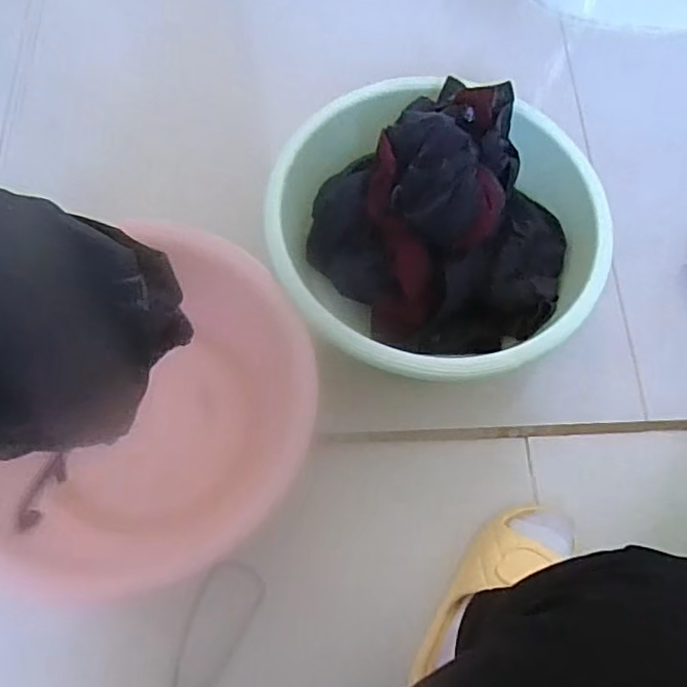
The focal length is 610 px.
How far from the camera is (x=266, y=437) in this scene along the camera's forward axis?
2.074 feet

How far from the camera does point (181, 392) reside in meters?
0.71

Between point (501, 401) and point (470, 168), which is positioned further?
point (501, 401)

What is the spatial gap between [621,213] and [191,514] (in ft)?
2.13

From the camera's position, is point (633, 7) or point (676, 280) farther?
point (633, 7)

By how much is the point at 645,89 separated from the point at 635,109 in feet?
0.12

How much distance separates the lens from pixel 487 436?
0.69m

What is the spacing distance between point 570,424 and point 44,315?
56.7 cm

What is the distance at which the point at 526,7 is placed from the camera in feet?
3.10

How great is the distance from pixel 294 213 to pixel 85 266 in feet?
1.16

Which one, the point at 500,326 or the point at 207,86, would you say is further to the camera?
the point at 207,86

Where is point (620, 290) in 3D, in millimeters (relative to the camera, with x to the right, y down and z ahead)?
(349, -66, 754)

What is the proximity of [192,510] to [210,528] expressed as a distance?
38mm

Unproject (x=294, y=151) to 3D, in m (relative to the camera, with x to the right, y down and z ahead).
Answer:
(-0.051, -0.203, 0.657)

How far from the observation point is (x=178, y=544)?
56.3cm

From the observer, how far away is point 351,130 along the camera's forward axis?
0.69 m

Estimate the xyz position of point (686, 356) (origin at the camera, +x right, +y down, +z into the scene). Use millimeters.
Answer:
(409, 17, 707)

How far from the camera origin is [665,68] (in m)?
0.89

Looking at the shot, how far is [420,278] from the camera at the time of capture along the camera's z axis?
609 mm

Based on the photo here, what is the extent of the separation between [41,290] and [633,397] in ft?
2.06

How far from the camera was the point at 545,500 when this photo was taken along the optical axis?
0.68 meters

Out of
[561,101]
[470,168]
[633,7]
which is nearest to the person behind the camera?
[470,168]

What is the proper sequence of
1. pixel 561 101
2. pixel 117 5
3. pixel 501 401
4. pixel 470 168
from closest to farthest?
pixel 470 168, pixel 501 401, pixel 561 101, pixel 117 5
